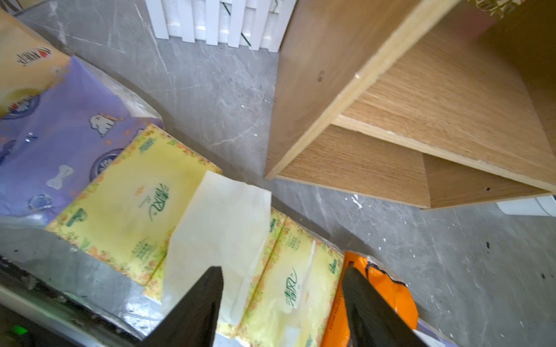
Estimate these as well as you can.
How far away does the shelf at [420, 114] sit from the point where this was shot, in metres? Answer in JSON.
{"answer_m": 0.168}

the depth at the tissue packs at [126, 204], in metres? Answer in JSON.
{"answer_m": 0.177}

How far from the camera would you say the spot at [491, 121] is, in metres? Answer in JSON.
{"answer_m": 0.206}

